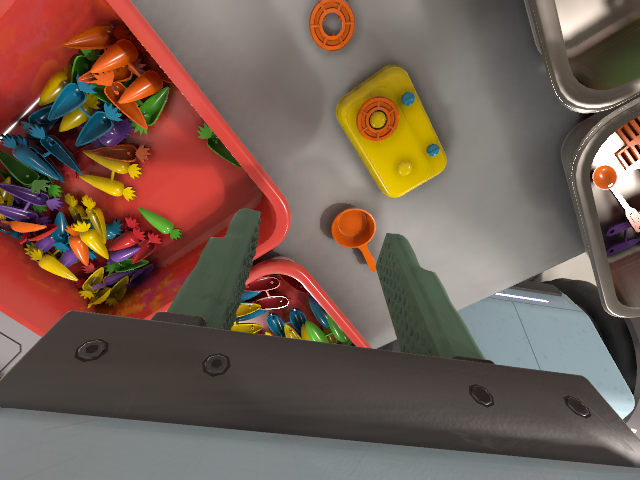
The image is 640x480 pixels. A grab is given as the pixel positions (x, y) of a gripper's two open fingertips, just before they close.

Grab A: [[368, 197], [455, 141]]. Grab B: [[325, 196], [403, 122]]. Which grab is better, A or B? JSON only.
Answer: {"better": "A", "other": "finger_hits_object"}

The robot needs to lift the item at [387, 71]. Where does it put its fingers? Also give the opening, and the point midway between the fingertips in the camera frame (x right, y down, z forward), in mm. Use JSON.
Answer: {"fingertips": [[350, 164], [437, 106]], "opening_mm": 79, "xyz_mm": [57, -82, 254]}

